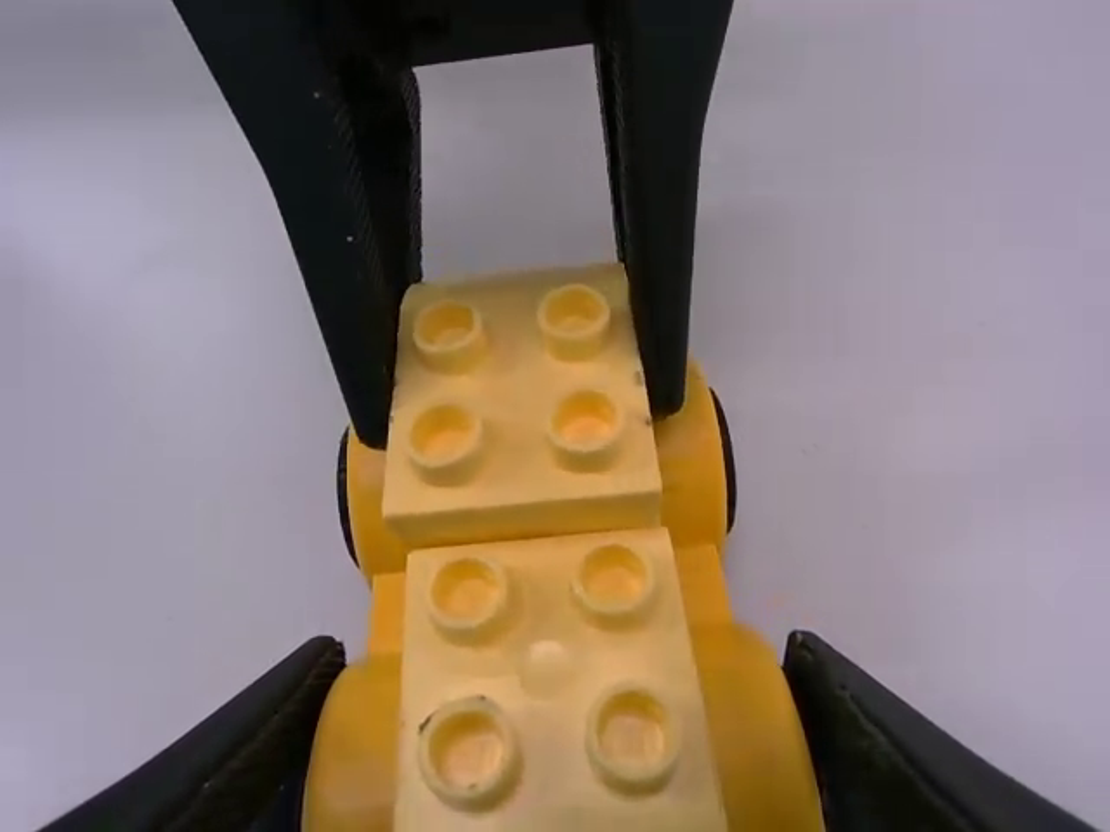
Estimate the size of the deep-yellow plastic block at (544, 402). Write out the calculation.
Actual size ~ 3.1 cm
Edge pixels: (393, 416), (645, 394)
Size in pixels = sqrt((645 - 393)**2 + (416 - 394)**2) = 253 px
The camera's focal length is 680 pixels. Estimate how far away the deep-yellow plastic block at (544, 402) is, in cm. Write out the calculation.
Distance = focal length * actual size / size in pixels = 680 * 3.1 / 253 = 8.3 cm
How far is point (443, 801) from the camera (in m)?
0.06
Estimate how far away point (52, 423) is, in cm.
14.7
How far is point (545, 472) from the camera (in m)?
0.08
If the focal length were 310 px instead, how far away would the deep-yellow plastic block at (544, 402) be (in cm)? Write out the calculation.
Distance = focal length * actual size / size in pixels = 310 * 3.1 / 253 = 3.8 cm
